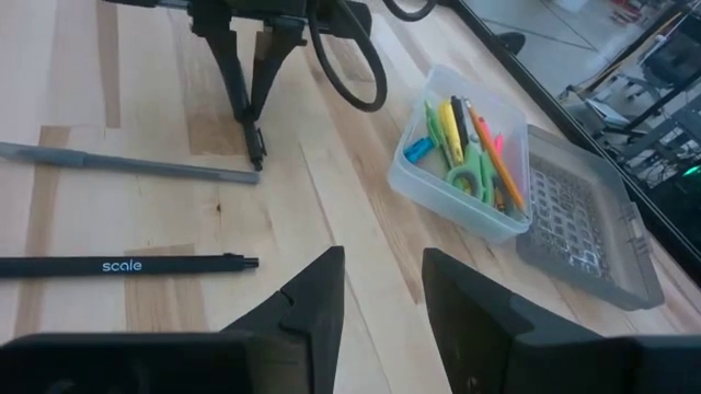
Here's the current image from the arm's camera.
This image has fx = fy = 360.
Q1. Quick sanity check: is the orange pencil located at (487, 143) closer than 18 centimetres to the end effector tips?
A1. No.

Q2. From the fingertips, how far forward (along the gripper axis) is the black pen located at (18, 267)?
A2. 55 millimetres along the approach axis.

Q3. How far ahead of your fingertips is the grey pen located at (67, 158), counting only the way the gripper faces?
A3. 120 millimetres forward.

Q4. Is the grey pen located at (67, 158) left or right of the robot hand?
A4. Pretty sure it's left.

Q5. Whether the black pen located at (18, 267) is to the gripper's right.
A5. No.

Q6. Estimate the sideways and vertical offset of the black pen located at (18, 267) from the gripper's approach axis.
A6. Go 176 millimetres left and 37 millimetres down.

